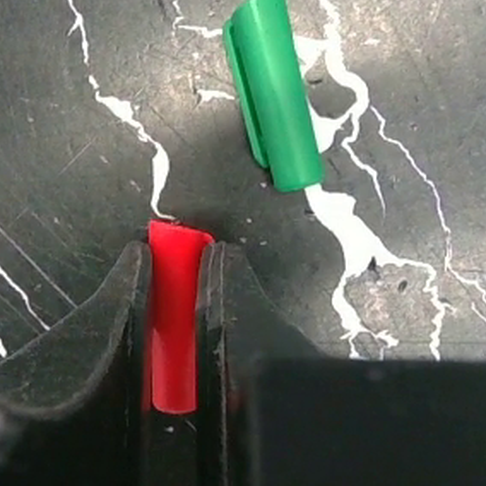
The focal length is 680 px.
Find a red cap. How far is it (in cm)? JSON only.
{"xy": [170, 348], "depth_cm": 14.6}
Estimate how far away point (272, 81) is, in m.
0.140
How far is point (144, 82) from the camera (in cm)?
15.1
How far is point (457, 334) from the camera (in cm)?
15.2
